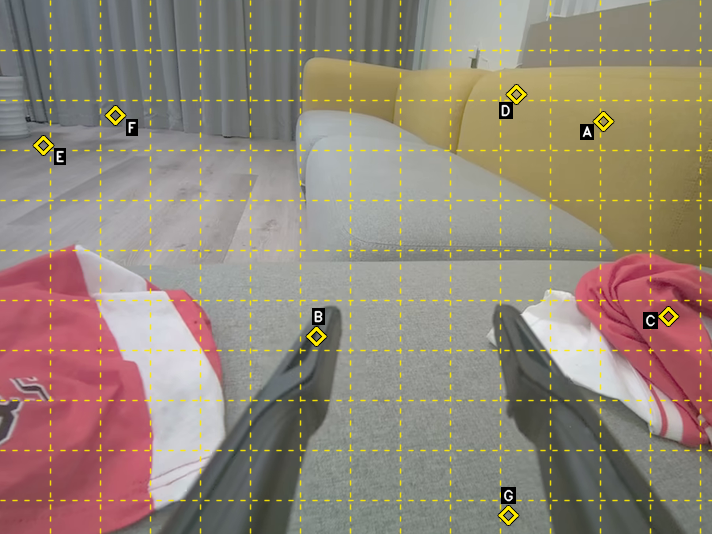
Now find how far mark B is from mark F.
I get 3888 mm.
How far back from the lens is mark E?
2518 mm or so.
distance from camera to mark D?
Maybe 1172 mm.
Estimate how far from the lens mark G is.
Its depth is about 163 mm.
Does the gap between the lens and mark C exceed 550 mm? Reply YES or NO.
NO
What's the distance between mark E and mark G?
My estimate is 3130 mm.
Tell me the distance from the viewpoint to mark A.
I'd estimate 795 mm.
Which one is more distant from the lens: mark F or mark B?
Mark F.
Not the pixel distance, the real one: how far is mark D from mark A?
My estimate is 438 mm.
